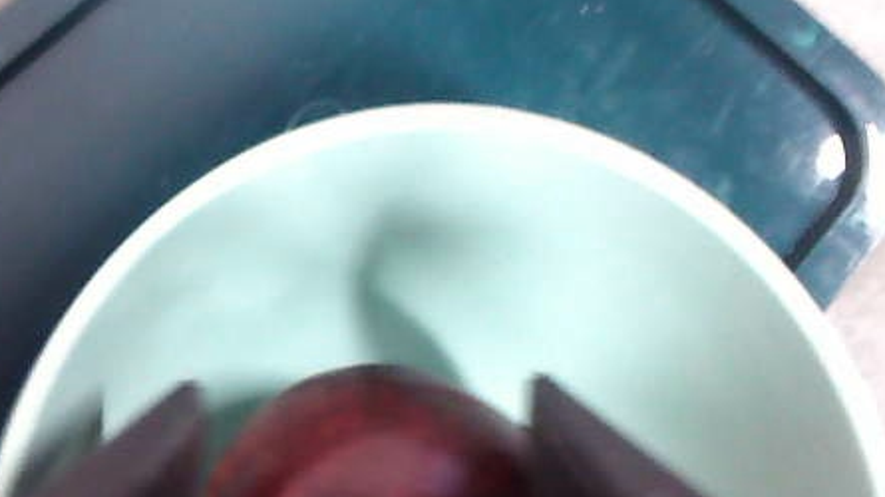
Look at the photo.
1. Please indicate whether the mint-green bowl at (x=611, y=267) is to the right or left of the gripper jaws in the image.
Right.
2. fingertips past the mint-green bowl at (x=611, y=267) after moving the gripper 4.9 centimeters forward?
Yes.
